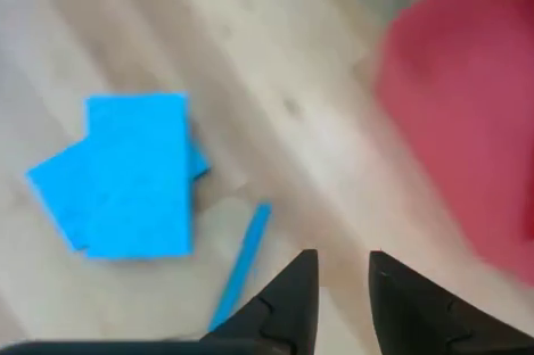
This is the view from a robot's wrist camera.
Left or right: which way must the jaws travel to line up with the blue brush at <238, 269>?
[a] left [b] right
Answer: [a] left
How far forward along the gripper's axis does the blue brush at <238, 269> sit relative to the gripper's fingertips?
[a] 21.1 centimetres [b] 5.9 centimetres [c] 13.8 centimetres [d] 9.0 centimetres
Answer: [c] 13.8 centimetres
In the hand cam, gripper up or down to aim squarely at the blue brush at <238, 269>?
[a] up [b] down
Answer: [b] down
